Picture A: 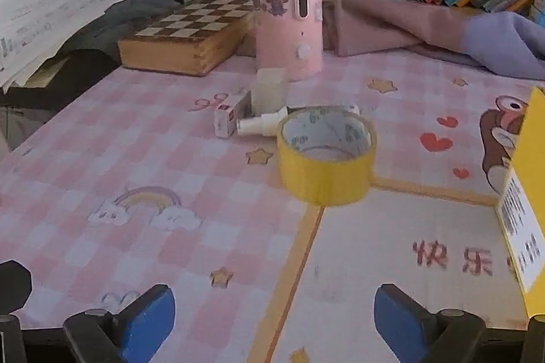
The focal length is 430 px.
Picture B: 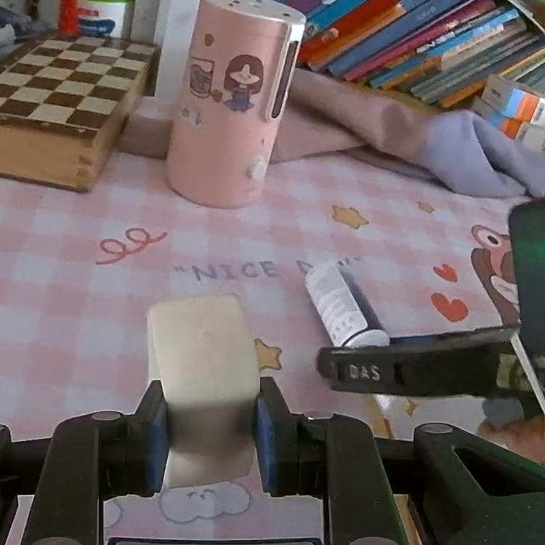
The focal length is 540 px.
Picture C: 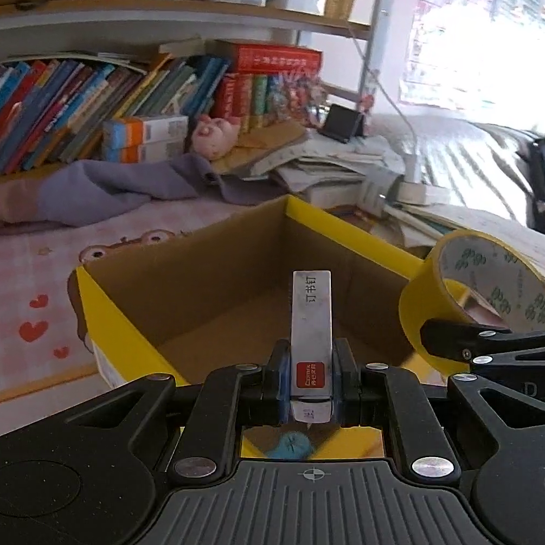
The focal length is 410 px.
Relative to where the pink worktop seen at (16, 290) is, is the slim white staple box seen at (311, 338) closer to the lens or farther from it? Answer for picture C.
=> Closer
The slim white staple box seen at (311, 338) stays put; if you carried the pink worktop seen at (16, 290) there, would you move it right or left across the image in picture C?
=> Right
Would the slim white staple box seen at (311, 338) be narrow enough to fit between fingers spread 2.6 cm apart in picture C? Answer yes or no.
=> Yes
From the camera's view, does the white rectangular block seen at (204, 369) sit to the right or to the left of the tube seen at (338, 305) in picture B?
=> Left
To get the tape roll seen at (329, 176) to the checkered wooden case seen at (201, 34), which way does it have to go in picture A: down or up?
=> Up
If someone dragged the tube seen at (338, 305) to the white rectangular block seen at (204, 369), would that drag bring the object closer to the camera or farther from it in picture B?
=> Closer
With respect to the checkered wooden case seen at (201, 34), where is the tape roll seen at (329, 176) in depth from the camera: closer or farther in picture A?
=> Closer
